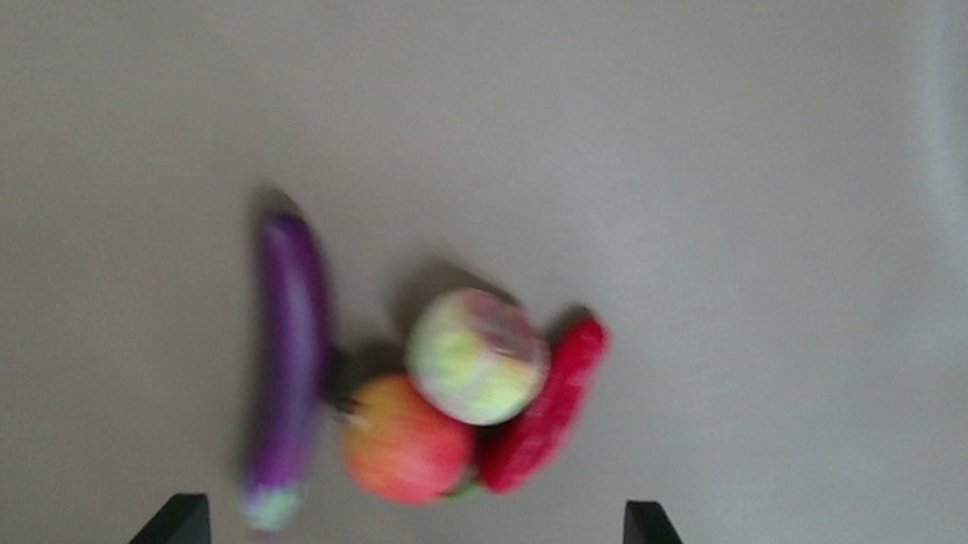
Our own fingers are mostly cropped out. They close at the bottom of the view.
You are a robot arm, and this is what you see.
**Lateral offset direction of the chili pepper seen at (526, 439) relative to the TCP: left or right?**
right

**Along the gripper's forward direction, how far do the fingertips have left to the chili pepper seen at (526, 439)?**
about 10.1 in

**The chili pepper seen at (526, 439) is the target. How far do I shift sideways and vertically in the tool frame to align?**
1.9 in to the right and 2.4 in down

